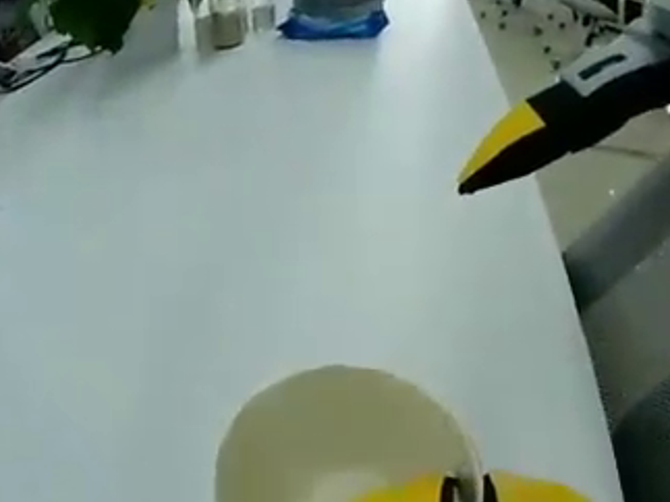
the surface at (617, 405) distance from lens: 24.6cm
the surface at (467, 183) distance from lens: 18.9cm
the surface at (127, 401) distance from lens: 24.5cm
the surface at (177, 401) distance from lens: 24.5cm
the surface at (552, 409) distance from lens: 22.5cm
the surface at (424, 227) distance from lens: 34.1cm
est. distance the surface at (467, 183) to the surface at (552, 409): 14.8cm
